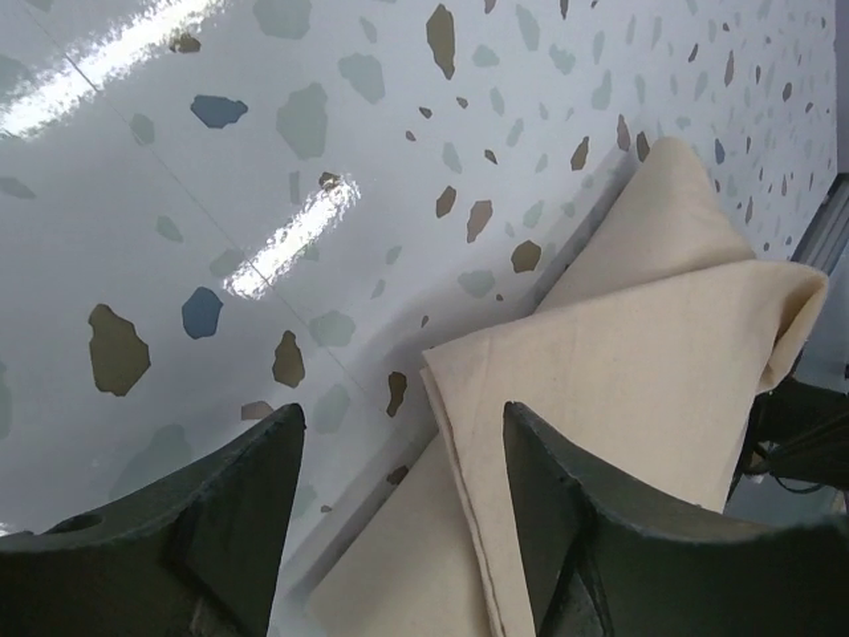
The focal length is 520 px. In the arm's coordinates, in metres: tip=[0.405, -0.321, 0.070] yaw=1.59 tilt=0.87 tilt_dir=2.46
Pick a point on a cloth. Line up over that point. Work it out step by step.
Cloth: pixel (646, 354)
Where the gripper would land: (320, 363)
Error right in the picture ≈ 0.129 m
Error up in the picture ≈ -0.006 m
Picture right, in the arm's axes = (cos(yaw), sin(yaw)) = (cos(1.59), sin(1.59)) = (-0.019, 1.000)
Picture up, in the arm's axes = (-sin(yaw), cos(yaw)) = (-1.000, -0.019)
Move = error right × picture right + error up × picture up = 0.129 × (-0.019, 1.000) + (-0.006) × (-1.000, -0.019) = (0.004, 0.129) m
New position = tip + move = (0.405, -0.321) + (0.004, 0.129) = (0.409, -0.192) m
Distance to move = √(0.004² + 0.129²) = 0.129 m
Already lined up (within 0.02 m)? 0.129 ≥ 0.02, so no
